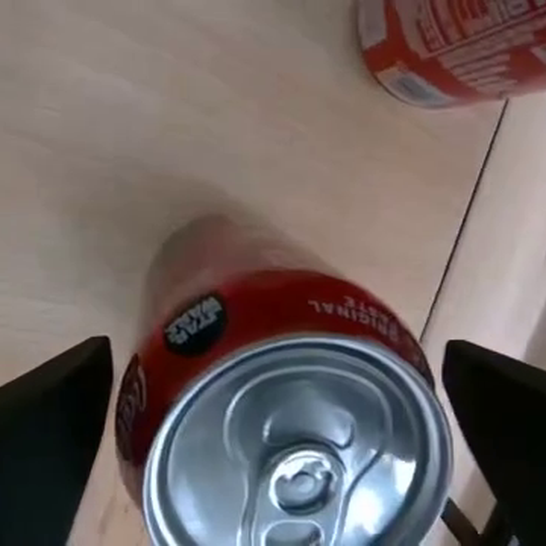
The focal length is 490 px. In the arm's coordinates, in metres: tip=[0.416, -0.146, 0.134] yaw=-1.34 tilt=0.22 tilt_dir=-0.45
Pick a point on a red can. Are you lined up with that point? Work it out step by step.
Red can: at (284, 408)
Going straight down, the gripper lands at: (290, 358)
Gap right in the picture: about -0.008 m
Gap up in the picture: about 0.001 m
Picture right, in the arm's axes = (cos(yaw), sin(yaw)) = (cos(-1.34), sin(-1.34)) = (0.229, -0.973)
Picture up, in the arm's axes = (-sin(yaw), cos(yaw)) = (0.973, 0.229)
Move = gap right * picture right + gap up * picture up = -0.008 * (0.229, -0.973) + 0.001 * (0.973, 0.229) = (-0.001, 0.008) m
Target = tip + move = (0.416, -0.146) + (-0.001, 0.008) = (0.415, -0.138) m
Distance to move = sqrt((-0.001)^2 + 0.008^2) = 0.008 m
Lined up (within 0.02 m)? 0.008 < 0.02, so yes
